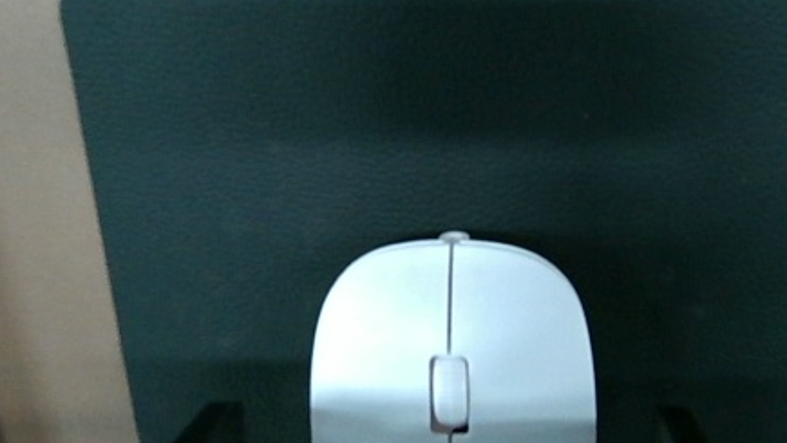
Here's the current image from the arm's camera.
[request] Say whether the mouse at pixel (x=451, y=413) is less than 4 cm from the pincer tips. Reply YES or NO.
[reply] YES
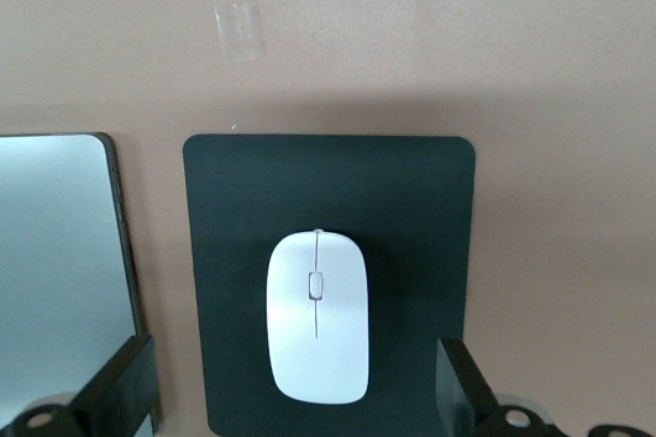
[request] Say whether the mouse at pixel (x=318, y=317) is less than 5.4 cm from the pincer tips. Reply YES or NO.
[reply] NO
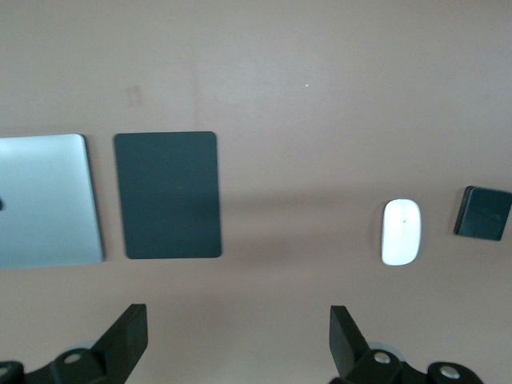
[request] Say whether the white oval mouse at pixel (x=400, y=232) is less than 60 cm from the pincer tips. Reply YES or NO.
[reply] YES
